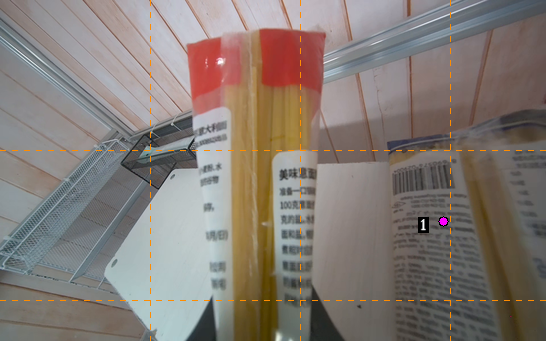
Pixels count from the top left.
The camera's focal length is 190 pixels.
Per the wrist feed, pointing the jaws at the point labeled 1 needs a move up.
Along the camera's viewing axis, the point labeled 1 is 4.0 in out.
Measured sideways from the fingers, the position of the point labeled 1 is 4.0 in right.
